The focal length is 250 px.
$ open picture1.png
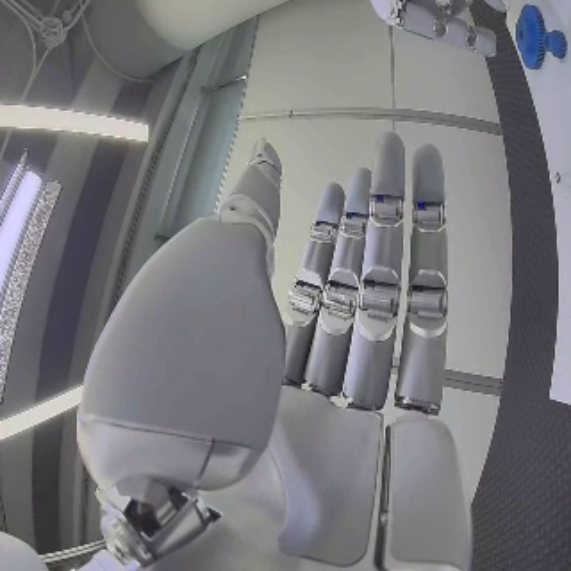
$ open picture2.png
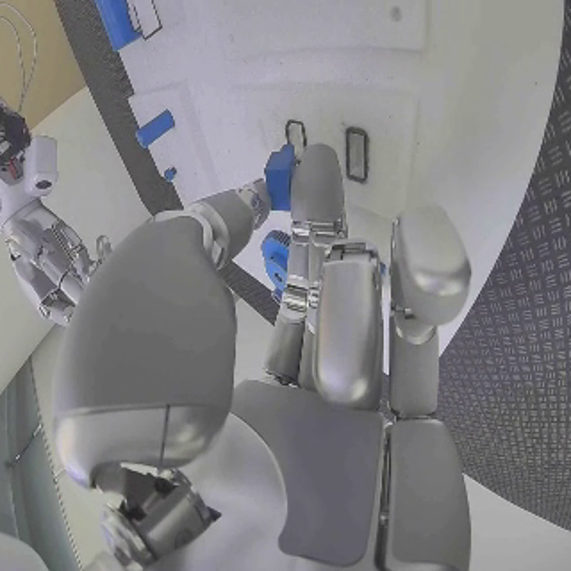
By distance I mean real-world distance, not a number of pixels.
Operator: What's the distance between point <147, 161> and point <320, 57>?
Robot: roughly 0.41 m
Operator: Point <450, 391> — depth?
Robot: It's about 0.19 m away.
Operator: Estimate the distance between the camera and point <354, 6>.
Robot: It's about 0.06 m away.
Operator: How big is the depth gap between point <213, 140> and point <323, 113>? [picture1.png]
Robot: 0.70 m farther.
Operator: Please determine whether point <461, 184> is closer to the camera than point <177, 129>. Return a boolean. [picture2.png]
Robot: true
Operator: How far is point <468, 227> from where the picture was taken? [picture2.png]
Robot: Roughly 0.10 m.
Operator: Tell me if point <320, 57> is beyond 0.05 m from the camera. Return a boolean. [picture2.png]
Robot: true
